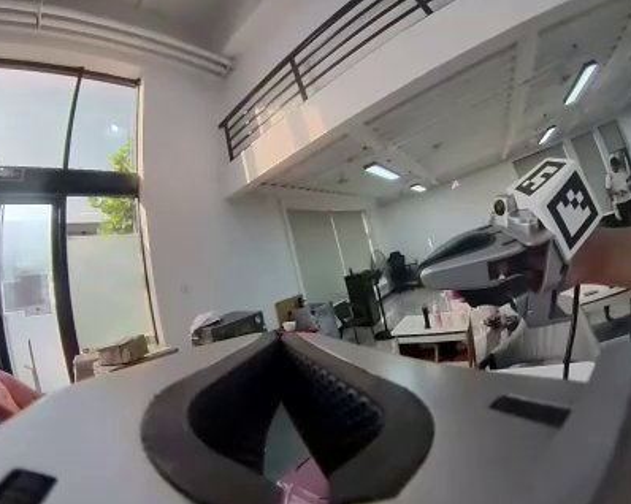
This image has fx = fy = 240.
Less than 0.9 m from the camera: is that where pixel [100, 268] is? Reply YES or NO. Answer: NO
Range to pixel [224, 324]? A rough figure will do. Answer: 2.0 m
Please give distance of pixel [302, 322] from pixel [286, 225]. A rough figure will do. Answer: 1.7 m
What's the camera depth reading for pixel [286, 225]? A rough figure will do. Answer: 4.2 m
